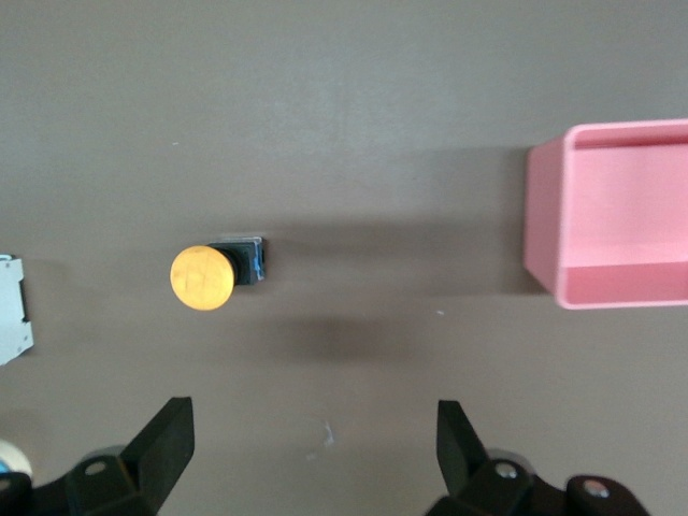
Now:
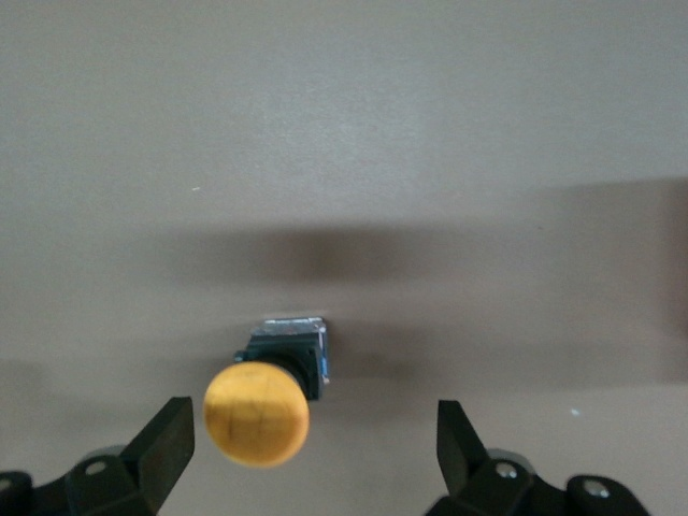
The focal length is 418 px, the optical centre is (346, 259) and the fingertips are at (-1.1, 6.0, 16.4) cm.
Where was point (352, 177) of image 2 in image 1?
[282, 139]
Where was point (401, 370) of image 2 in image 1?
[315, 276]
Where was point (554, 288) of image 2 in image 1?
[422, 221]
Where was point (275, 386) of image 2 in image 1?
[212, 258]
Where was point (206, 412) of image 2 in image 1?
[173, 274]
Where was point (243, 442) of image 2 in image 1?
[194, 293]
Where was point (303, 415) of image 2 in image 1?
[229, 277]
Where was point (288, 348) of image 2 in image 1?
[230, 247]
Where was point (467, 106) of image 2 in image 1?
[362, 91]
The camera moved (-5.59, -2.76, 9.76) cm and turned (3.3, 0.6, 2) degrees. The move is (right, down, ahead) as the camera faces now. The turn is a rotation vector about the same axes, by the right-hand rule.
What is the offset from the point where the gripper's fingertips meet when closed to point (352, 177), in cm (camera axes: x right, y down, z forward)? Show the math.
Match in image 1: (282, 139)
Lens distortion: small
Corrected for the turn = (282, 139) rotated by (-3.3, -0.6, -2) degrees = (275, 167)
Parallax in x = 275 - 352 = -77 px
Pixels from centre = 275 - 346 = -71 px
Depth = (focal length * move right - pixels from centre * move ahead) / parallax = (418 * (-5.59) - (-71) * 9.76) / (-77) = (-2336.62 - (-692.96)) / (-77) = -1643.66 / (-77) = 21.3 cm
Right of the camera = (x - centre x) * depth / focal length = (352 - 346) * 21.3 / 418 = 0.3 cm
Down from the camera = (y - centre y) * depth / focal length = (177 - 259) * 21.3 / 418 = -4.2 cm
From the fingertips = (right, down, depth) - fingertips = (0.3, -4.2, 21.3) - (-1.1, 6.0, 16.4) = (1.4, -10.2, 4.9) cm
If I closed now, would that point be between the fingertips? no
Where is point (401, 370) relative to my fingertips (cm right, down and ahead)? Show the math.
Match in image 1: (315, 276)
Lens distortion: small
Corrected for the turn = (315, 276) rotated by (-3.3, -0.6, -2) degrees = (311, 301)
Parallax in x = 311 - 401 = -90 px
Pixels from centre = 311 - 346 = -35 px
Depth = (focal length * move right - pixels from centre * move ahead) / parallax = (418 * (-5.59) - (-35) * 9.76) / (-90) = (-2336.62 - (-341.6)) / (-90) = -1995.02 / (-90) = 22.2 cm
Right of the camera = (x - centre x) * depth / focal length = (401 - 346) * 22.2 / 418 = 2.9 cm
Down from the camera = (y - centre y) * depth / focal length = (370 - 259) * 22.2 / 418 = 5.9 cm
From the fingertips = (right, down, depth) - fingertips = (2.9, 5.9, 22.2) - (-1.1, 6.0, 16.4) = (4.0, -0.1, 5.8) cm
If I closed now, would that point be between the fingertips? no
